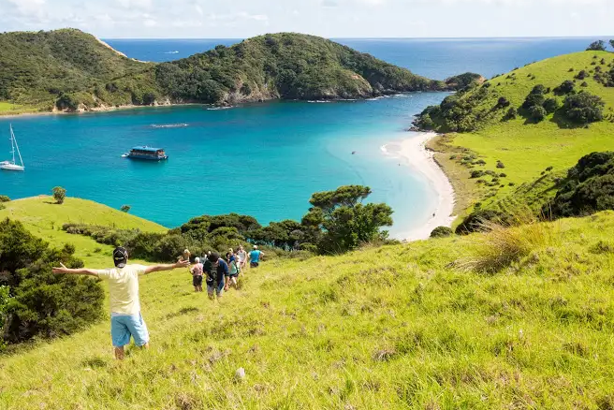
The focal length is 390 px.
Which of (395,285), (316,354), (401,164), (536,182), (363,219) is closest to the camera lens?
(316,354)

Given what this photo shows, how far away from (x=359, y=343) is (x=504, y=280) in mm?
2828

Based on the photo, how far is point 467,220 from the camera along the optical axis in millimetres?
33494

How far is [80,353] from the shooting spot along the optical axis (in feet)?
25.2

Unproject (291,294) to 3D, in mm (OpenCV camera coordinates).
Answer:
(-358, 2063, 8954)

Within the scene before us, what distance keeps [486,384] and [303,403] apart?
167 cm

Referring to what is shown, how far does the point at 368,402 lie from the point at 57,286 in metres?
13.9

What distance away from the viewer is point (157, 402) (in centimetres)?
424

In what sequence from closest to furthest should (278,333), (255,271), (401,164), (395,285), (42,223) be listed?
1. (278,333)
2. (395,285)
3. (255,271)
4. (42,223)
5. (401,164)

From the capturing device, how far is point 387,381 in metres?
3.81

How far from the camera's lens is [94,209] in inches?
1727

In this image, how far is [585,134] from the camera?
3178 inches

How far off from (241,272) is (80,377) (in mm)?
11456

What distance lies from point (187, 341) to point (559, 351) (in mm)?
5548

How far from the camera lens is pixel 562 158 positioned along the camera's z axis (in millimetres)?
68272

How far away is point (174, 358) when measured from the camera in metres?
5.79

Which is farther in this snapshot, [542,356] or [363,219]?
[363,219]

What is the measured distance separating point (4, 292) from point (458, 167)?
220 ft

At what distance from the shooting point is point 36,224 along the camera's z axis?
3538 centimetres

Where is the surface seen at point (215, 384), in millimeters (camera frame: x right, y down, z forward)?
(-1024, 2011, 4339)

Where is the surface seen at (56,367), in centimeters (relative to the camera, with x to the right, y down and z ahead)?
(-445, 289, 684)

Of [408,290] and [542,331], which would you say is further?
[408,290]

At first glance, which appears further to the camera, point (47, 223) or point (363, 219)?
point (47, 223)
